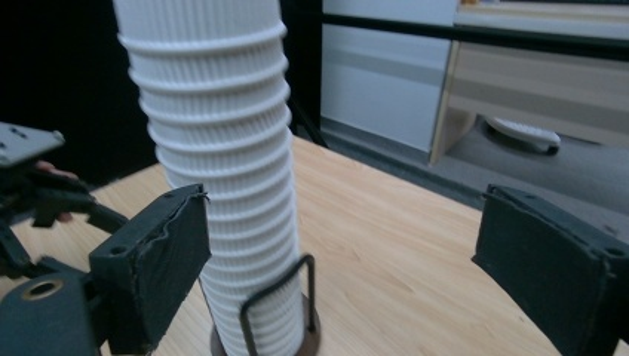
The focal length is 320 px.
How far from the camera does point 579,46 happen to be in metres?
0.84

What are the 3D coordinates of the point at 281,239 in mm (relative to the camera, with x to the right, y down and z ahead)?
(-20, 39, 206)

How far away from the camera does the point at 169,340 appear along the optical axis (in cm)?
31.8

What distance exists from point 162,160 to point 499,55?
143.9 cm

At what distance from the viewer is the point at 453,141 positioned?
1.79 meters

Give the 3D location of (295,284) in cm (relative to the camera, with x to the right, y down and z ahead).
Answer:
(-1.3, 8.1, 24.9)

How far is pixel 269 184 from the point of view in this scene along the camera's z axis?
0.18 metres

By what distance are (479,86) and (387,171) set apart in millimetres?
552

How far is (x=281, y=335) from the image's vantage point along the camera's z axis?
26.1 centimetres

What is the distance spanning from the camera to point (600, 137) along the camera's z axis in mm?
1150

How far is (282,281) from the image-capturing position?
22.1 centimetres

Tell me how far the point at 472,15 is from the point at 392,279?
48.70 inches

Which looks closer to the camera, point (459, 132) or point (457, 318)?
point (457, 318)

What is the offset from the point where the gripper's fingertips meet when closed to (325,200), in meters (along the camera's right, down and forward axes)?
(0.010, 0.026, 0.381)

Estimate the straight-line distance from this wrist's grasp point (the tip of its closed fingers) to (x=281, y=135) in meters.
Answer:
0.07

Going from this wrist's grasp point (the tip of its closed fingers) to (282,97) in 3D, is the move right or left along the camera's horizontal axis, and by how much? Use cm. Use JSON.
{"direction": "left", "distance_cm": 2.5}

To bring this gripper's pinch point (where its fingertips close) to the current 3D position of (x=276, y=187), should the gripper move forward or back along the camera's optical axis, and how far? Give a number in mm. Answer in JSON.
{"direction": "forward", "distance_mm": 72}

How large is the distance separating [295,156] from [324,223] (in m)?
0.19

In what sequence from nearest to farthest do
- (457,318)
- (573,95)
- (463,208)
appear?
(457,318), (463,208), (573,95)

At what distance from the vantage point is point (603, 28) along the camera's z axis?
1.04 meters

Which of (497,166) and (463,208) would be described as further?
(497,166)

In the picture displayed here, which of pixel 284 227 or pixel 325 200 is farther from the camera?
pixel 325 200

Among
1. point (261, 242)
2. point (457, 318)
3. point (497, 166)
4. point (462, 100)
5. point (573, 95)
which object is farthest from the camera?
point (497, 166)

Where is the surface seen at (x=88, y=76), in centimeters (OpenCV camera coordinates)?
(-75.8, -34.6, 107.6)

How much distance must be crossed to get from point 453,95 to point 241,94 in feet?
4.90

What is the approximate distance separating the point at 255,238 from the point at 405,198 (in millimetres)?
352

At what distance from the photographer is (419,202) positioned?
487 millimetres
